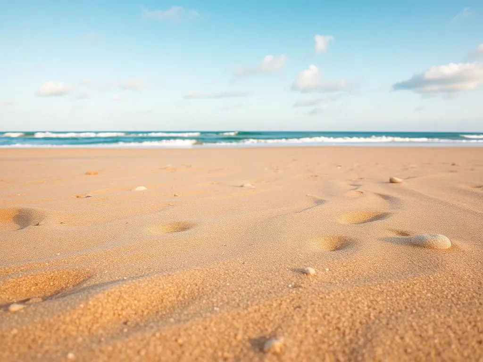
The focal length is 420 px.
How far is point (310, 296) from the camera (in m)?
0.38
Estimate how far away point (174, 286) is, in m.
0.40
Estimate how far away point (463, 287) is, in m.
0.40
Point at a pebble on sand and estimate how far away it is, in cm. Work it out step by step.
Position in the image: (431, 241)
Opposite edges: (411, 238), (450, 243)
Size in pixels = sqrt((450 - 411)**2 + (243 - 238)**2) = 39 px
True size ~ 4.5 cm
Depth = focal length * true size / size in pixels = 420 * 4.5 / 39 = 48.5 cm
